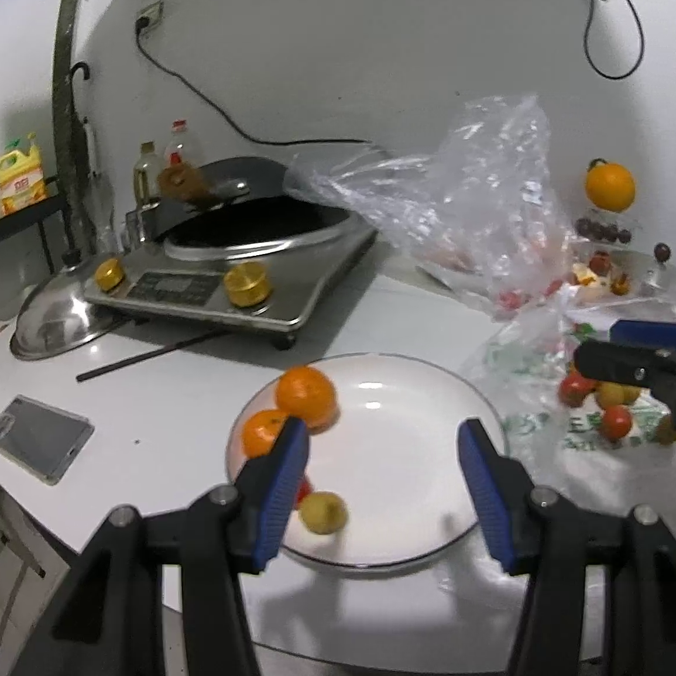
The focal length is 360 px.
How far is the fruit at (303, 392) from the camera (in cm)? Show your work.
Real size ≈ 4.6 cm
Edge pixels: (279, 377), (336, 413)
Size in pixels = √((336 − 279)² + (413 − 377)²) = 67 px
Distance from the camera = focal length × real size / size in pixels = 360 × 4.6 / 67 = 24.7 cm
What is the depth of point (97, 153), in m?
0.674
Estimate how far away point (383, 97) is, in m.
0.580
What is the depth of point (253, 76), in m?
0.573
